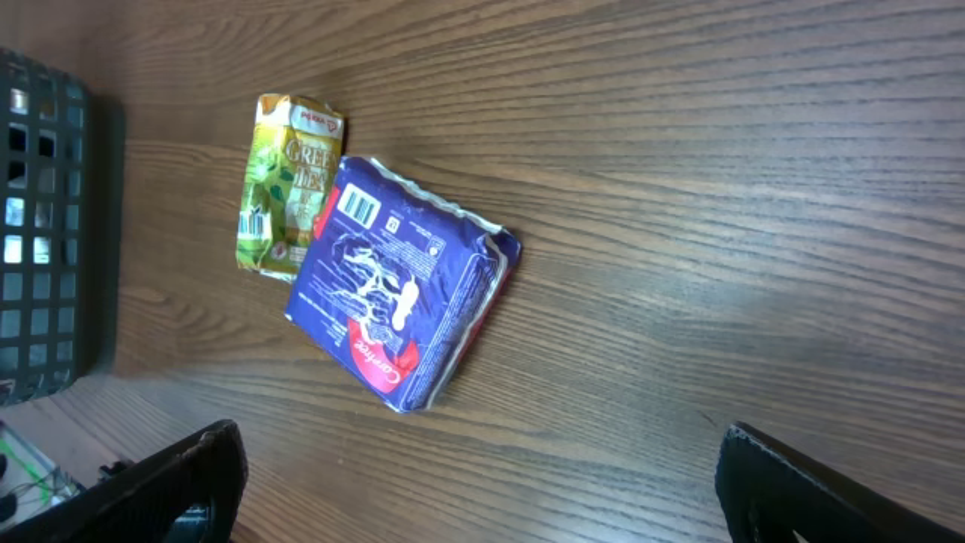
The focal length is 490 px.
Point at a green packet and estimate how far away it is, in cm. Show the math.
Pixel: (296, 144)
Endpoints: (272, 276), (304, 98)
Size in pixels = √((304 - 272)² + (276 - 98)²) = 181 px
True size ≈ 13.5 cm
Depth = focal length × true size / size in pixels = 490 × 13.5 / 181 = 36.5 cm
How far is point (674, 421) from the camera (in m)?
0.273
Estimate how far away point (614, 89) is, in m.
0.294
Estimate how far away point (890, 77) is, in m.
0.230
